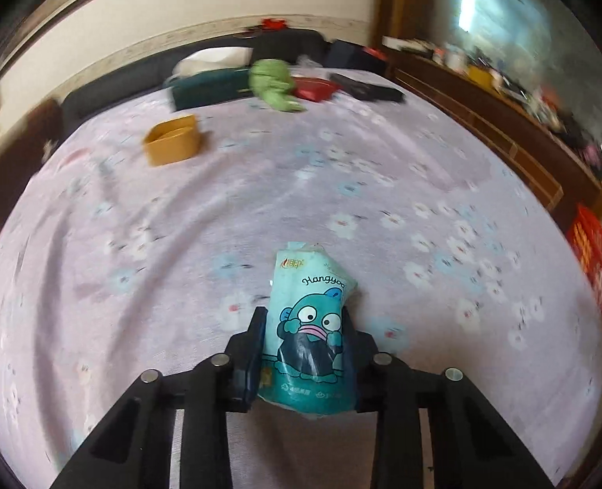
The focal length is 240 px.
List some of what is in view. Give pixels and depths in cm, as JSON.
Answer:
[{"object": "flowered tablecloth", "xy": [264, 195], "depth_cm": 19.0}, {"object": "teal tissue packet", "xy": [309, 335], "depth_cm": 9.3}]

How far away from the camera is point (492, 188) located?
229mm

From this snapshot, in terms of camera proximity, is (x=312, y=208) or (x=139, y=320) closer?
(x=139, y=320)

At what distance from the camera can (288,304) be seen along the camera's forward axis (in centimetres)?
10.3

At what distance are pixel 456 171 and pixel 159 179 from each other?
338mm

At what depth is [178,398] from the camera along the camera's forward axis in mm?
61

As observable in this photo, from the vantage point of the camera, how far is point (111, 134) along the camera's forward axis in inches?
11.68

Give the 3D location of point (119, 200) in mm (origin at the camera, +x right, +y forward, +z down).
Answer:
(-182, 187, -46)

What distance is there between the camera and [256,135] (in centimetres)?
25.6

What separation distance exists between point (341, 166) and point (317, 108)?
16.0 centimetres

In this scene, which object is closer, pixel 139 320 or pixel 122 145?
pixel 139 320

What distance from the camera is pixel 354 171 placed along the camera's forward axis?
0.715 feet

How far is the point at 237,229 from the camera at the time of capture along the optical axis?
0.167 meters

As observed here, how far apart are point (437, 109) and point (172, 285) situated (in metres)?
0.553

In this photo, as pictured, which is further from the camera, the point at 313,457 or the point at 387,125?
the point at 387,125

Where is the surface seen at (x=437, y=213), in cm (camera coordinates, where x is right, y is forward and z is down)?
(12.3, 19.0, -2.9)

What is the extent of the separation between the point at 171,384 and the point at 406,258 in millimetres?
157

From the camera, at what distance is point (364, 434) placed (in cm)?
8.9
